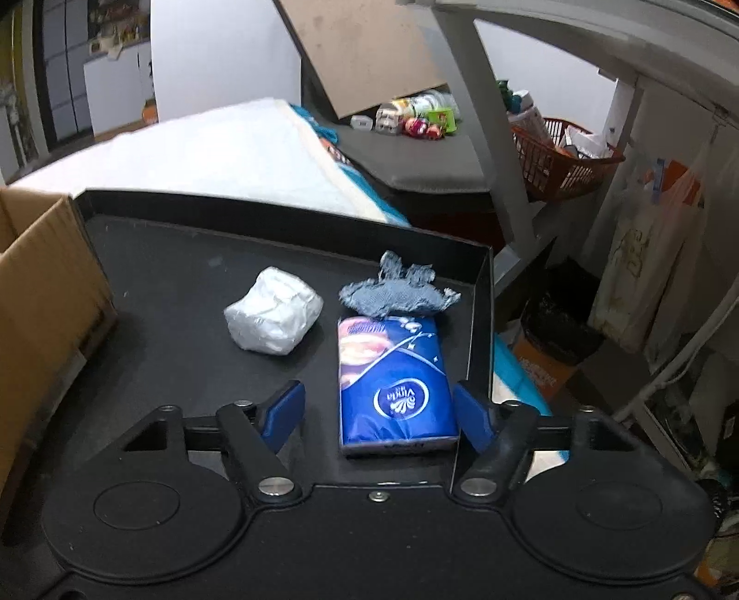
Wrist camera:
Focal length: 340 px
Q: From this photo, how wide is the blue packet at (396,399)?
A: Probably around 5.0 centimetres.
Q: Which of the black tray at (178,257) and the blue packet at (396,399) is the camera farther from?
A: That would be the black tray.
